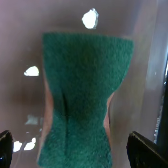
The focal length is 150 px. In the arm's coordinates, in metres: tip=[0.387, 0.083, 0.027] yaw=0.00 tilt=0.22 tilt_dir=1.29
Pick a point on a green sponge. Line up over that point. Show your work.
Green sponge: at (85, 79)
Where the gripper would land: (69, 138)
Offset right in the picture: about 0.009 m
Offset up in the picture: about 0.038 m
Picture right, in the arm's axes = (cos(yaw), sin(yaw)) = (cos(0.00), sin(0.00)) = (1.000, 0.000)
Picture up, in the arm's axes = (-sin(yaw), cos(yaw)) = (0.000, 1.000)
Move = offset right * picture right + offset up * picture up = 0.009 * (1.000, 0.000) + 0.038 * (0.000, 1.000) = (0.009, 0.038) m
Target = tip + move = (0.387, 0.083) + (0.009, 0.038) = (0.396, 0.121) m
Length of the move = sqrt(0.009^2 + 0.038^2) = 0.039 m
Lined up to begin with (within 0.02 m)? 0.039 >= 0.02, so no
